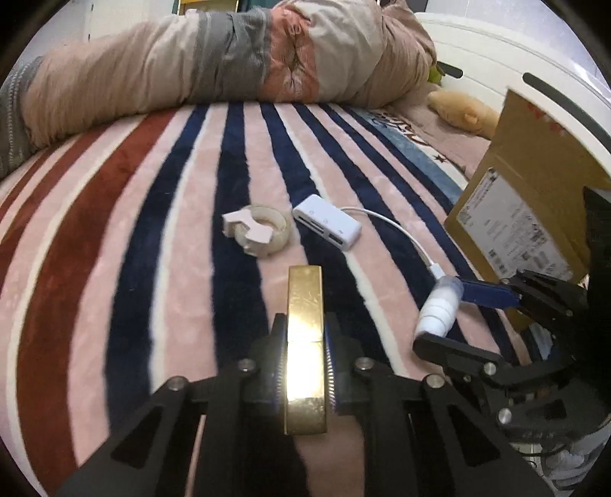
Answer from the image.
Prompt: To bring the tan plush toy to the middle of the view, should the viewport pan left or right?
Response: right

Prompt: If this photo were flipped top-to-bottom, would the white card-reader adapter be to the right or left of the tan plush toy?
Response: left

Prompt: Considering only the tan plush toy and the tape roll, is the tan plush toy in the background or the foreground?
Response: the background

